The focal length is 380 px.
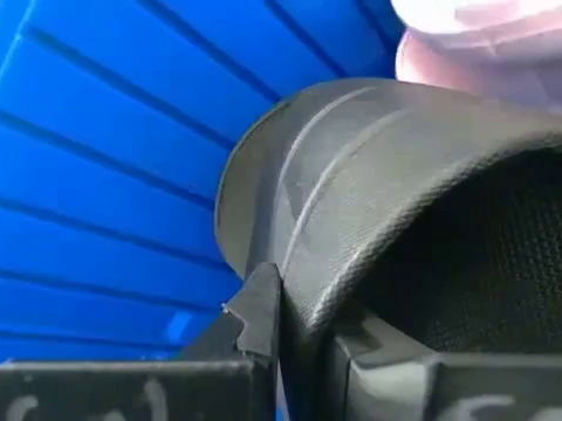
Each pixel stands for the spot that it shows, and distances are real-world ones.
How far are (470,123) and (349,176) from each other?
27 millimetres

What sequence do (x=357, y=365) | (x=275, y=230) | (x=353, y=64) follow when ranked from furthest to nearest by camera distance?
(x=353, y=64), (x=275, y=230), (x=357, y=365)

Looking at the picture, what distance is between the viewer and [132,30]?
13.7cm

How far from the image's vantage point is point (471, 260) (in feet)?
0.48

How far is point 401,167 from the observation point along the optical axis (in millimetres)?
81

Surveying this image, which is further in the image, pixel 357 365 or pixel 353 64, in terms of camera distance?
pixel 353 64

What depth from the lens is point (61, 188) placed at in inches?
5.69

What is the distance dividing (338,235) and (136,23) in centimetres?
11.4

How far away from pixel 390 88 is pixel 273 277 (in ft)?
0.23

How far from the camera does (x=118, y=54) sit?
0.450 feet

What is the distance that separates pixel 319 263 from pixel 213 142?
111 mm

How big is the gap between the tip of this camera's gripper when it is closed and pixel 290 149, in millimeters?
43

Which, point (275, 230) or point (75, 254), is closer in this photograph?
point (275, 230)

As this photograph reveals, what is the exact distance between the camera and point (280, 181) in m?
0.12

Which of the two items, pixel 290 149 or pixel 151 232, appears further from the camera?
pixel 151 232

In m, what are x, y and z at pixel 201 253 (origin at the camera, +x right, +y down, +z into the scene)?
(-0.042, 0.023, 0.199)

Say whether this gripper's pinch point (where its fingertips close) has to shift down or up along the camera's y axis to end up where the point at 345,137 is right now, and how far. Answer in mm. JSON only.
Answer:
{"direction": "up", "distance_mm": 39}

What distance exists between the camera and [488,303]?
0.14 metres

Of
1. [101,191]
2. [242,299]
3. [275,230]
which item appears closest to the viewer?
[242,299]

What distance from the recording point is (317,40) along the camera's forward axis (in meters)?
0.19

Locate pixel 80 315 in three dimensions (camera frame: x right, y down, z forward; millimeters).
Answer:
(-97, 50, 174)

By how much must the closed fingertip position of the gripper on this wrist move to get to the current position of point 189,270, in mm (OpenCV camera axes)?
(-50, 12, 90)

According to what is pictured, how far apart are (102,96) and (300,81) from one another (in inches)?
3.76

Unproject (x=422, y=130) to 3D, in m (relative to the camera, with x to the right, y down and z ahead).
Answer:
(0.031, -0.018, 0.087)

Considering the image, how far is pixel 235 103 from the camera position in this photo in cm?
17.4

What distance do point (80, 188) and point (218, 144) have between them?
64 millimetres

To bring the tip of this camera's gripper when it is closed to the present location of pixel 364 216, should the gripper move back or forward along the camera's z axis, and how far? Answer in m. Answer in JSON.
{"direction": "back", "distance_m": 0.032}
